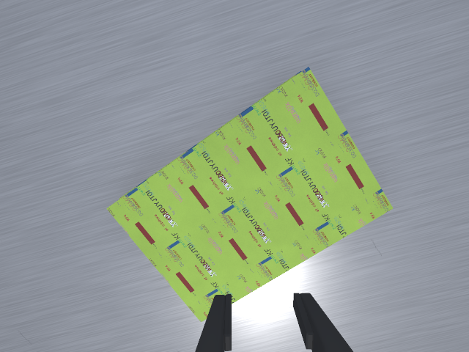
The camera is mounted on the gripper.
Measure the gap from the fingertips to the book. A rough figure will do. about 5 inches
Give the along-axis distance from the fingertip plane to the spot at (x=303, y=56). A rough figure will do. about 6 inches
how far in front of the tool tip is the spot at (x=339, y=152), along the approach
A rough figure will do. about 5 inches
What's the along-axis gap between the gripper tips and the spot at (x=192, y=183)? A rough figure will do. about 5 inches
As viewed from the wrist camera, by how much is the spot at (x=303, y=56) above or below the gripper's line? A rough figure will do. 4 inches up
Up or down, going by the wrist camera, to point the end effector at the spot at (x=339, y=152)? up
